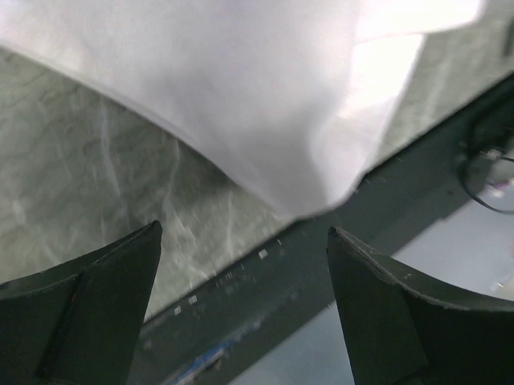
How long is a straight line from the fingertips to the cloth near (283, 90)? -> 7.1cm
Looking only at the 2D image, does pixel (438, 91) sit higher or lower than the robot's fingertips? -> higher
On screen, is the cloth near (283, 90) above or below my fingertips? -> above
